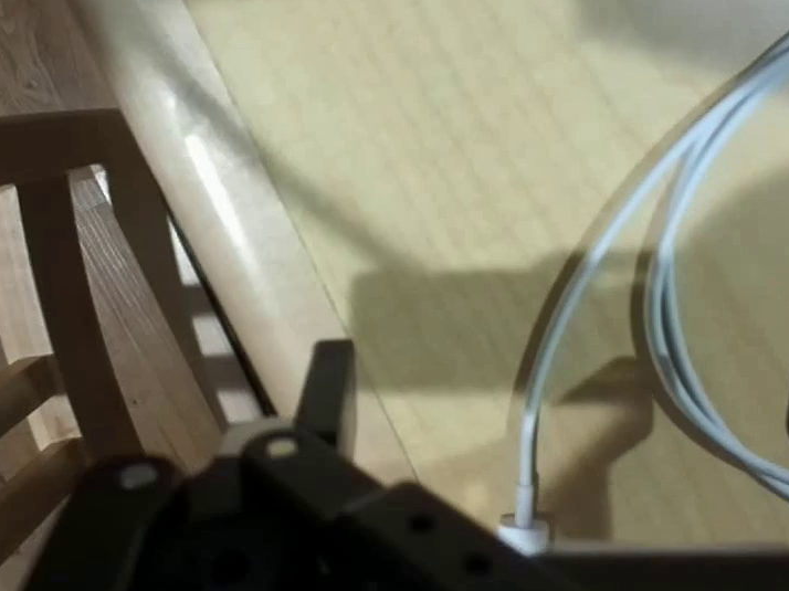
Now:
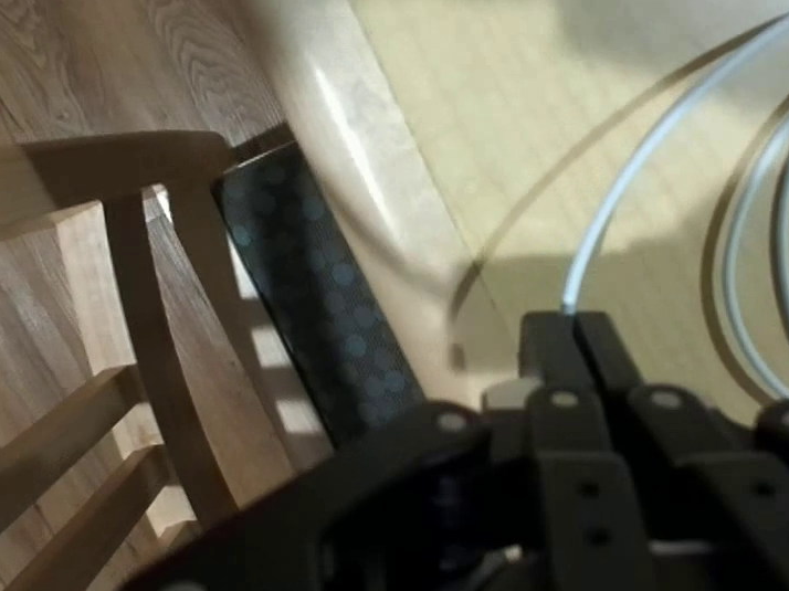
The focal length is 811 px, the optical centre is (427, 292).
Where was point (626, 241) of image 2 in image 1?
[492, 266]
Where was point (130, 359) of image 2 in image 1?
[47, 349]
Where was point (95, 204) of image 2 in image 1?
[8, 188]
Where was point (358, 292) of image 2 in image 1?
hidden
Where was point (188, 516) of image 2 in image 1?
hidden
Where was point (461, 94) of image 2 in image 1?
[307, 100]
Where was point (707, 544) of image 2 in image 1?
on the gripper
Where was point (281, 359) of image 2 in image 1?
[222, 349]
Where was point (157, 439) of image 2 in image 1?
[75, 432]
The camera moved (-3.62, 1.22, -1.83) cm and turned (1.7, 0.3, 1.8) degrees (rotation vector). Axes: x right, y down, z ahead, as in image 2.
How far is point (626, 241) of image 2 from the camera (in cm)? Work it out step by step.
Same point in image 1: (492, 266)
Lens distortion: small
Corrected for the turn = (492, 266) rotated by (-1.7, -0.3, -1.8) degrees = (487, 288)
Shift in x = 487 - 626 = -139 px
Pixels from centre = 487 - 427 = 60 px
Depth = (focal length · move right - pixels from centre · move ahead) / shift = (811 · (-3.62) - 60 · (-1.83)) / (-139) = (-2935.82 - (-109.8)) / (-139) = -2826.02 / (-139) = 20.3 cm
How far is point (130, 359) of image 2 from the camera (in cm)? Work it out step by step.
Same point in image 1: (47, 349)
Lens distortion: small
Corrected for the turn = (47, 349) rotated by (-1.7, -0.3, -1.8) degrees = (43, 385)
Shift in x = 43 - 130 = -87 px
Pixels from centre = 43 - 427 = -384 px
Depth = (focal length · move right - pixels from centre · move ahead) / shift = (811 · (-3.62) - (-384) · (-1.83)) / (-87) = (-2935.82 - 702.72) / (-87) = -3638.54 / (-87) = 41.8 cm
